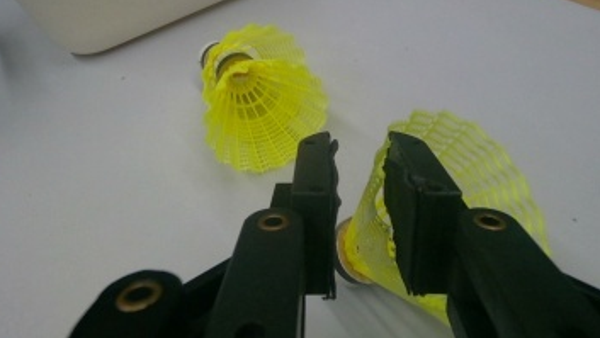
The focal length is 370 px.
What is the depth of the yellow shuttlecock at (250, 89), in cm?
22.0
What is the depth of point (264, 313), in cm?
5.0
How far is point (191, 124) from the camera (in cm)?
23.4
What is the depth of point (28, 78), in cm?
28.6
